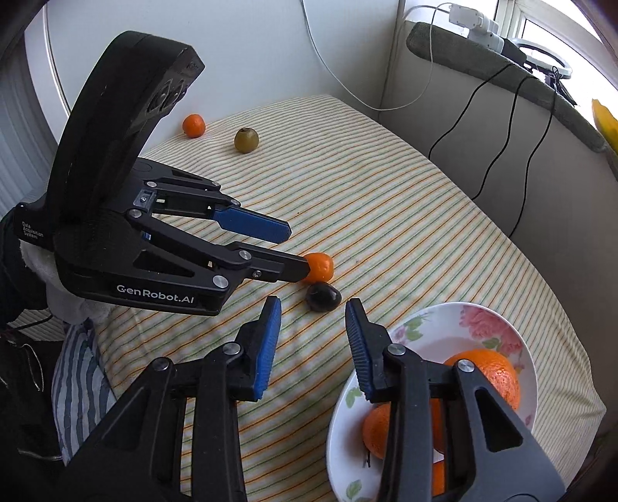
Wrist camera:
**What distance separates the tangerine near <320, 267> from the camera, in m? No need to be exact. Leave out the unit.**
0.18

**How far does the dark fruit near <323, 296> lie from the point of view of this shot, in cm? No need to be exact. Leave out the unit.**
16

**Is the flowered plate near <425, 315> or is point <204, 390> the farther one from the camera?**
flowered plate near <425, 315>

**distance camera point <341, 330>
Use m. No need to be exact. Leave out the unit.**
0.17

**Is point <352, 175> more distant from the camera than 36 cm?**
Nope.

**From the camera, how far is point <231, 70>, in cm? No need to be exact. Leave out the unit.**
29

